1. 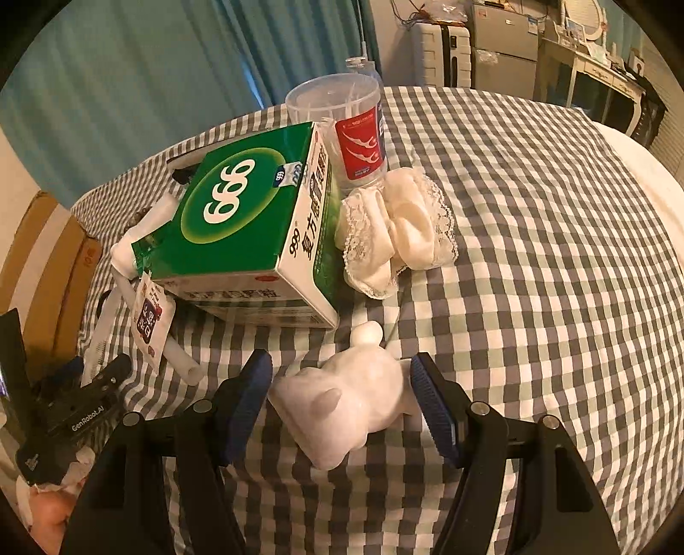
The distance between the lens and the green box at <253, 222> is 91 millimetres.
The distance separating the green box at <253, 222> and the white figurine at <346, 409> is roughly 80 millimetres.
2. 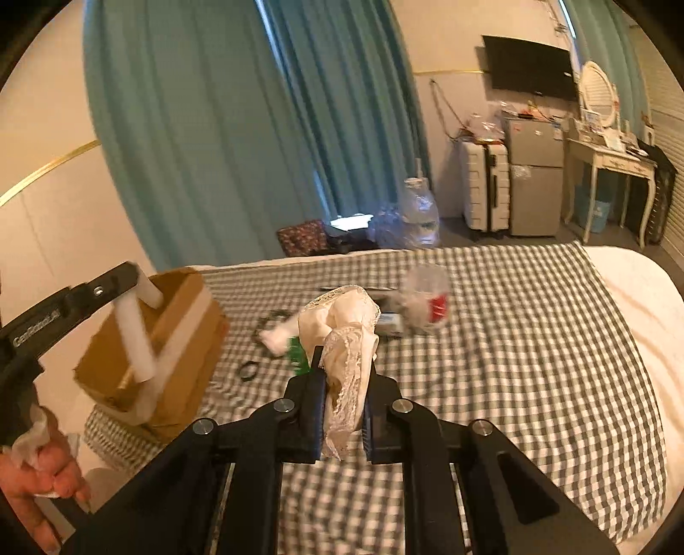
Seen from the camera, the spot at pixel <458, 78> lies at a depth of 1228 millimetres.
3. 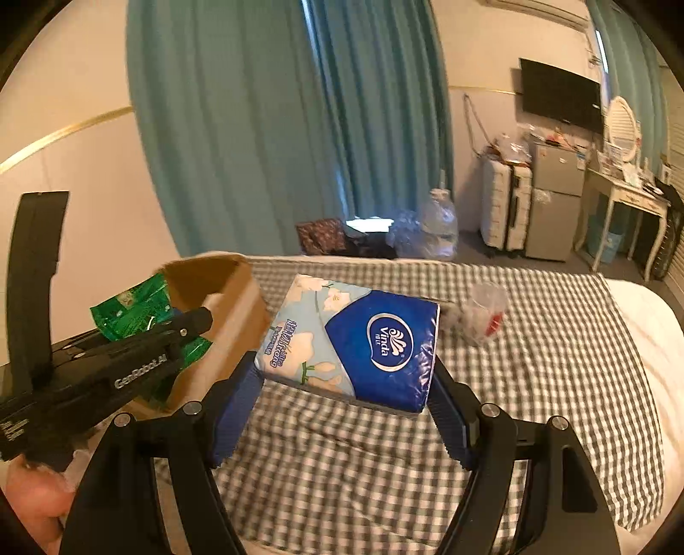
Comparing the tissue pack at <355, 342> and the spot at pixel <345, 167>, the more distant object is the spot at pixel <345, 167>.
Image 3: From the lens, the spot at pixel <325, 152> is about 1776 millimetres away.
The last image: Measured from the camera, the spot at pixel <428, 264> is 523 millimetres away.
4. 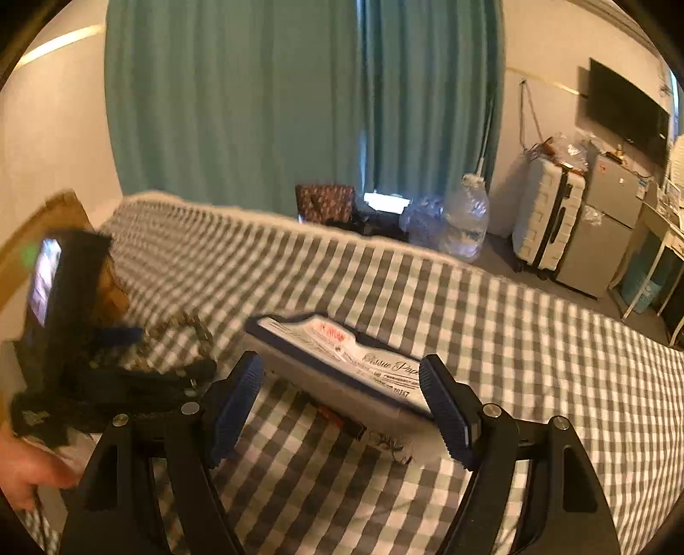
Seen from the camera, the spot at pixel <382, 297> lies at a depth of 215 millimetres.
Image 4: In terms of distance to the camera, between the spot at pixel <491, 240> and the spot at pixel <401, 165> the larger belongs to the spot at pixel <401, 165>.
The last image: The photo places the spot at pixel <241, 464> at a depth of 123 millimetres.
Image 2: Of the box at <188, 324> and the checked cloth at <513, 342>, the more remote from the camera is the box.
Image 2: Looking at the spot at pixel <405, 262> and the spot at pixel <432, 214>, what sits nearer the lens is the spot at pixel <405, 262>.
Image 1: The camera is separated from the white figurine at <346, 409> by 95 millimetres.
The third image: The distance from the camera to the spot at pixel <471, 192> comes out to 1703 millimetres.
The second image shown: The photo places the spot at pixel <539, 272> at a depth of 371 millimetres.
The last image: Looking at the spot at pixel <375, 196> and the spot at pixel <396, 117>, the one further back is the spot at pixel <375, 196>.
